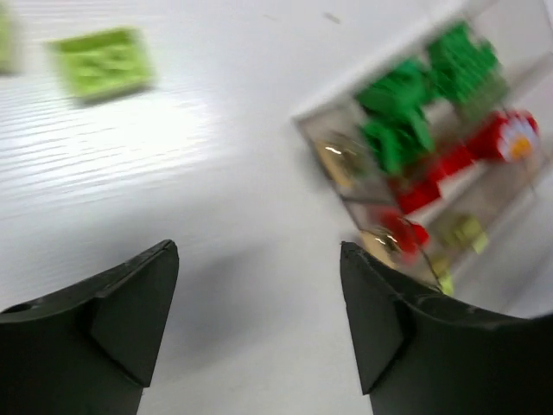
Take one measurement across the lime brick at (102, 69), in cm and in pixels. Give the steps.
Physical size ≈ 3.9 cm
Opposite edges: (94, 33), (110, 99)
Size in the image = √((110 − 94)² + (99 − 33)²) = 68 px
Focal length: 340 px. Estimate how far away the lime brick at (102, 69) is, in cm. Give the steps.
Distance = focal length × physical size / size in the image = 340 × 3.9 / 68 = 19.5 cm
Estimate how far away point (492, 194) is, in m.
0.366
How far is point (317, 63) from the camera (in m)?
0.273
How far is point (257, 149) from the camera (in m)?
0.260
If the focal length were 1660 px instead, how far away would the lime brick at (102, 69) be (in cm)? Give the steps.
Distance = focal length × physical size / size in the image = 1660 × 3.9 / 68 = 95.2 cm
